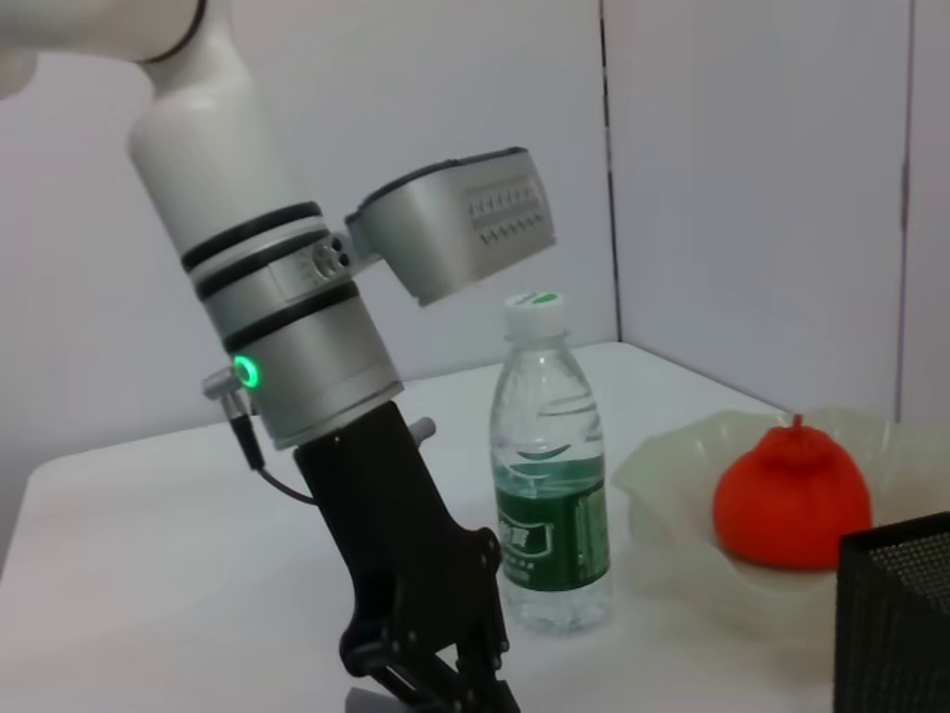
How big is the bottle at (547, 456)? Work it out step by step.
True size ≈ 17.9 cm
Opposite edges: (535, 293), (561, 633)
Apparent size = √((561 − 535)² + (633 − 293)²) = 341 px
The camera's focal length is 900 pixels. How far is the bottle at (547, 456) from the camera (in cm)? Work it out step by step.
Depth = focal length × true size ÷ apparent size = 900 × 17.9 ÷ 341 = 47.2 cm
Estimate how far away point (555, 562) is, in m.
0.46
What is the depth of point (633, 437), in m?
0.73
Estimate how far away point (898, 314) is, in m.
0.61
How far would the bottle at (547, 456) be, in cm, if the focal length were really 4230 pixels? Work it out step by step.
Depth = focal length × true size ÷ apparent size = 4230 × 17.9 ÷ 341 = 222.0 cm
